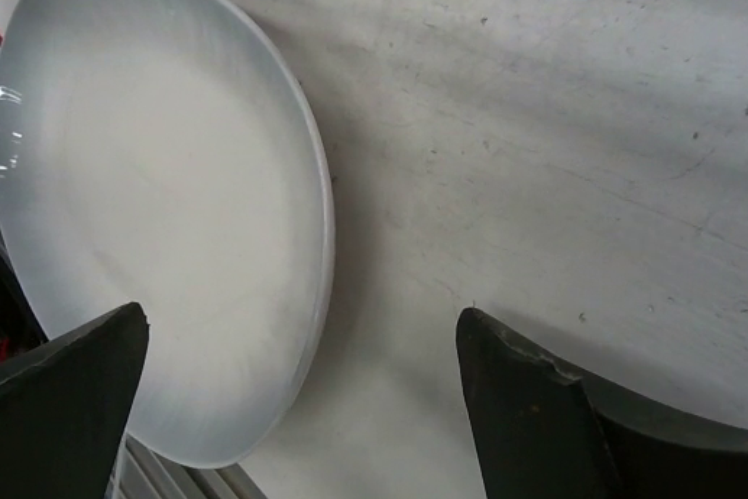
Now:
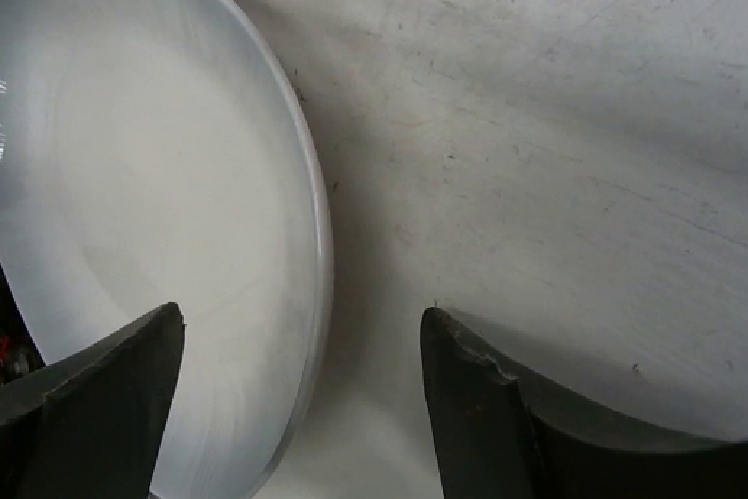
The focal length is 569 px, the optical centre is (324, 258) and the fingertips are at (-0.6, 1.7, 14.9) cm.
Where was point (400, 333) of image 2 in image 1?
[389, 302]
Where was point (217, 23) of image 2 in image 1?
[231, 36]
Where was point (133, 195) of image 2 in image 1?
[145, 195]
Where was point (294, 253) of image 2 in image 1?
[299, 239]
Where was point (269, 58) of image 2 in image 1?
[282, 64]
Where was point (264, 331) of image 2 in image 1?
[269, 310]
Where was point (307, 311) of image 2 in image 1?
[310, 291]
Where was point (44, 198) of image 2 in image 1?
[55, 200]
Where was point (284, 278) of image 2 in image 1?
[289, 262]
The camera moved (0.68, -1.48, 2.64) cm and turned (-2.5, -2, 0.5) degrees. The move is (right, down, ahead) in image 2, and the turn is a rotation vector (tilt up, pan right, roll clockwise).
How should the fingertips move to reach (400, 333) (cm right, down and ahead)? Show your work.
In image 1: (389, 302)
Lens distortion: small
With the camera's turn undone = (389, 302) rotated by (2.5, 2, -0.5) degrees = (409, 277)
Disparity in y = 277 − 333 = -56 px
Pixels from centre = 277 − 258 = 19 px
Depth = (focal length × move down − pixels from centre × move ahead) / disparity = (569 × (-1.48) − 19 × 2.64) / (-56) = (-842.12 − 50.16) / (-56) = -892.28 / (-56) = 15.9 cm
Right of the camera = (x − centre x) × depth / focal length = (400 − 324) × 15.9 / 569 = 2.1 cm
Down from the camera = (y − centre y) × depth / focal length = (333 − 258) × 15.9 / 569 = 2.1 cm
From the fingertips = (right, down, depth) − fingertips = (2.1, 2.1, 15.9) − (-0.6, 1.7, 14.9) = (2.7, 0.4, 1.0) cm
If I closed now, would that point be between the fingertips? maybe
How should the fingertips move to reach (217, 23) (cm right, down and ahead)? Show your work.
In image 1: (231, 36)
Lens distortion: small
With the camera's turn undone = (231, 36) rotated by (2.5, 2, -0.5) degrees = (248, 9)
Disparity in x = 248 − 217 = 31 px
Pixels from centre = 248 − 324 = -76 px
Depth = (focal length × move right − pixels from centre × move ahead) / disparity = (569 × 0.68 − (-76) × 2.64) / 31 = (386.92 − (-200.64)) / 31 = 587.56 / 31 = 19.0 cm
Right of the camera = (x − centre x) × depth / focal length = (217 − 324) × 19.0 / 569 = -3.6 cm
Down from the camera = (y − centre y) × depth / focal length = (23 − 258) × 19.0 / 569 = -7.8 cm
From the fingertips = (right, down, depth) − fingertips = (-3.6, -7.8, 19.0) − (-0.6, 1.7, 14.9) = (-3.0, -9.5, 4.1) cm
If I closed now, would that point be between the fingertips? no
